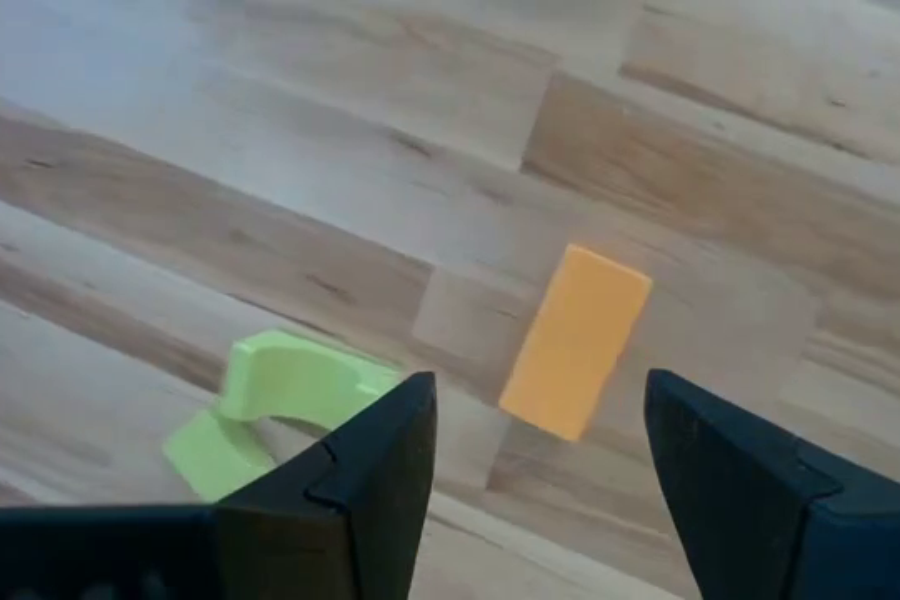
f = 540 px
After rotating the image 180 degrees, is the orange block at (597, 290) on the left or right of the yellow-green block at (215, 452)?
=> Left
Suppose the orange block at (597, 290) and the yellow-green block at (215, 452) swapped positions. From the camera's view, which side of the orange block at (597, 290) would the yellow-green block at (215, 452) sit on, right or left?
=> Right
